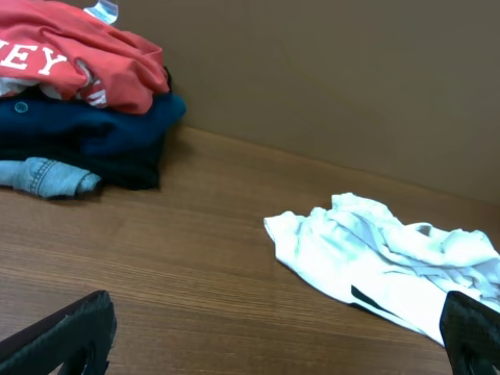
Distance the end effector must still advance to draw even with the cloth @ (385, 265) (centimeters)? About 25.5 cm, forward only.
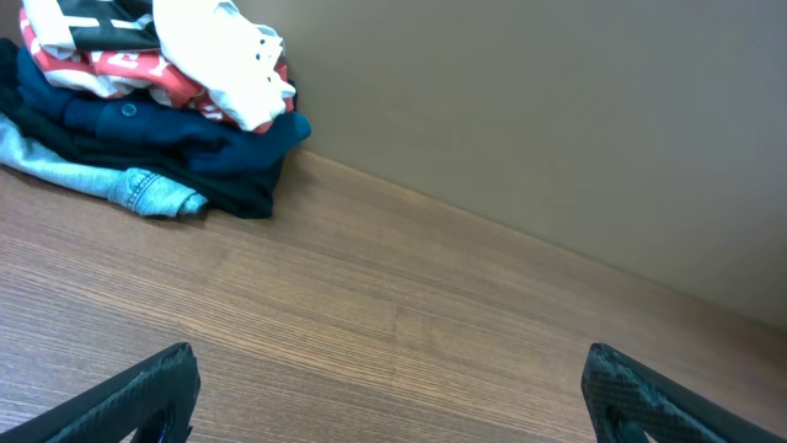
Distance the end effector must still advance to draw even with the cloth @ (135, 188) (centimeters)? About 24.7 cm, forward only.
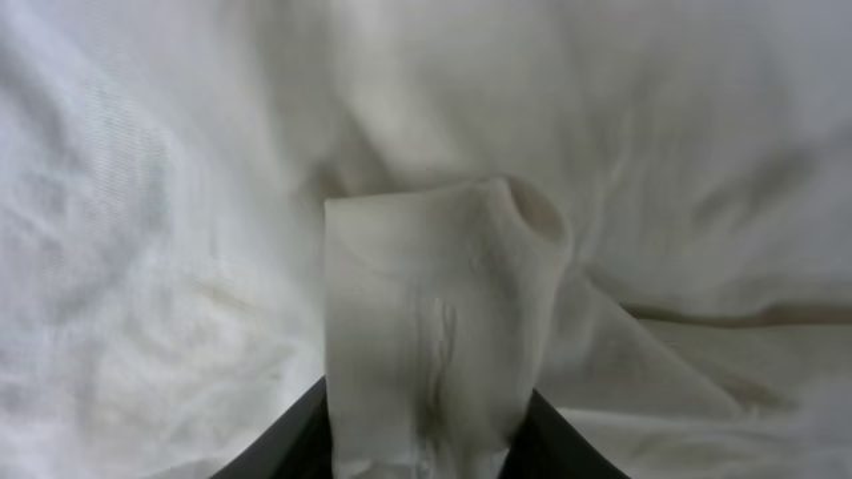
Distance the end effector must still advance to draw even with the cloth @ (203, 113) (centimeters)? About 0.9 cm, forward only.
